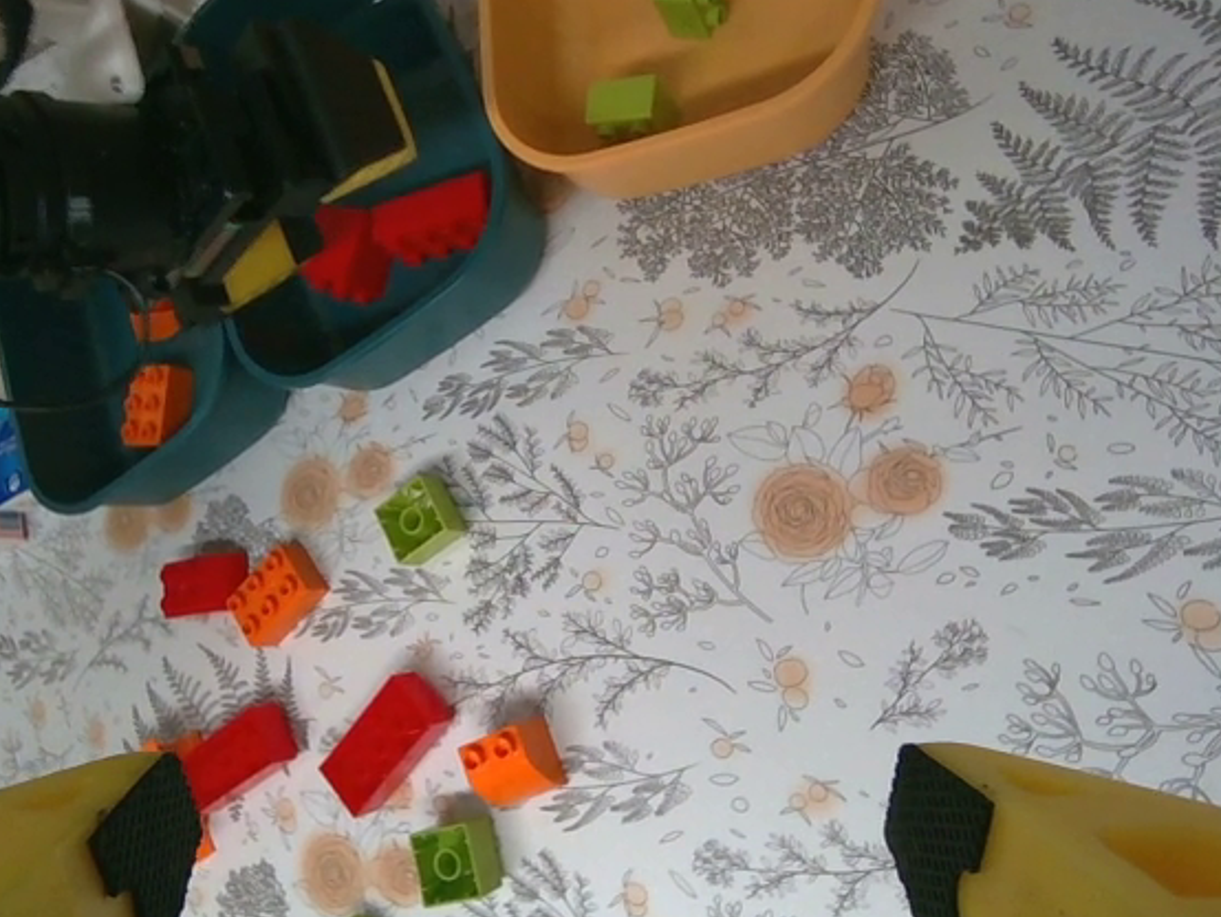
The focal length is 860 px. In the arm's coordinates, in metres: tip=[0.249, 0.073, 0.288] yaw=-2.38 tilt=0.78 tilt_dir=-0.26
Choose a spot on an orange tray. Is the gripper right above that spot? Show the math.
Orange tray: at (549, 42)
Where the gripper would land: (864, 672)
Gap right in the picture ≈ -0.112 m
Gap up in the picture ≈ 0.297 m
Picture right, in the arm's axes = (cos(yaw), sin(yaw)) = (cos(-2.38), sin(-2.38)) = (-0.724, -0.690)
Picture up, in the arm's axes = (-sin(yaw), cos(yaw)) = (0.690, -0.724)
Move = gap right × picture right + gap up × picture up = -0.112 × (-0.724, -0.690) + 0.297 × (0.690, -0.724) = (0.286, -0.138) m
Target = tip + move = (0.249, 0.073) + (0.286, -0.138) = (0.535, -0.065) m
Distance to move = √(0.286² + (-0.138)²) = 0.318 m
Lined up (within 0.02 m)? 0.318 ≥ 0.02, so no
